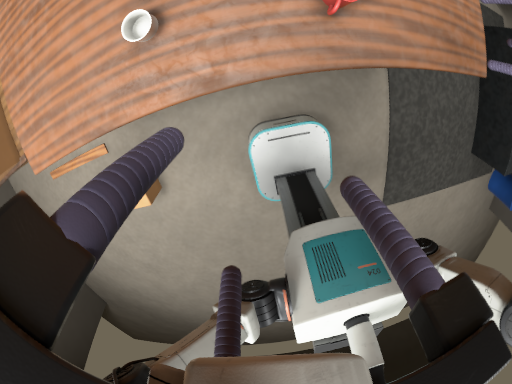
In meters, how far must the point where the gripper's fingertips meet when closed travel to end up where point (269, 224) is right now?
1.736

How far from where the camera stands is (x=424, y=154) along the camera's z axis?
147.8cm

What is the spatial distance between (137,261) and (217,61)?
2424mm

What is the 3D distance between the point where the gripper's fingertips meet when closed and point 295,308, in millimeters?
399

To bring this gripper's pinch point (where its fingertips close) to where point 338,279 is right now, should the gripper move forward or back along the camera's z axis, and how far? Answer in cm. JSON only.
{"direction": "forward", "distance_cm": 29.5}

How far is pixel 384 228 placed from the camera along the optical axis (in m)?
0.082

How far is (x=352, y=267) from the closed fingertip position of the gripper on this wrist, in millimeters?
426

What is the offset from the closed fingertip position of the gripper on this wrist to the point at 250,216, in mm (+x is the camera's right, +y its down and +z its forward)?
(-45, 200, 1653)

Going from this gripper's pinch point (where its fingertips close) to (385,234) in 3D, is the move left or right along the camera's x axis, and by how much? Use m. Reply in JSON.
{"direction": "right", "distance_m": 0.059}

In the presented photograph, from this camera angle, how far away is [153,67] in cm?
43.9

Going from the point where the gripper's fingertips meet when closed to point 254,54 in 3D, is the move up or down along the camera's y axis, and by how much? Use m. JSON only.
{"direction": "up", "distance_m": 0.344}

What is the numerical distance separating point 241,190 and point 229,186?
0.100 meters

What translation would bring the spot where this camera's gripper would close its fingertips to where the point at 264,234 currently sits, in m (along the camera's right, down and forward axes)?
(0.080, 0.382, 1.773)

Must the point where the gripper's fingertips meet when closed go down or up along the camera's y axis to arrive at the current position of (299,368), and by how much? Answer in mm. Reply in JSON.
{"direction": "down", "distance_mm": 25}

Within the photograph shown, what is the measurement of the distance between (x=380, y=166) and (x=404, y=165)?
263mm

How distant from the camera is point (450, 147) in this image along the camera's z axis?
142.9 centimetres

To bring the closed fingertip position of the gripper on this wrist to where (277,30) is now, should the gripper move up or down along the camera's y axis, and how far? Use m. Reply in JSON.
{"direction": "up", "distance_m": 0.401}

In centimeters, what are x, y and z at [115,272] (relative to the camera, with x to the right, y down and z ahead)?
(-191.7, 109.8, 229.5)

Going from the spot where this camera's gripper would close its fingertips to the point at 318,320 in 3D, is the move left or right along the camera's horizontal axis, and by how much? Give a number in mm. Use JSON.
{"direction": "right", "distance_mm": 136}

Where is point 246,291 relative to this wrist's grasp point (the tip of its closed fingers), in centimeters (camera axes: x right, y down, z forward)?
(-2.1, 23.1, 32.9)
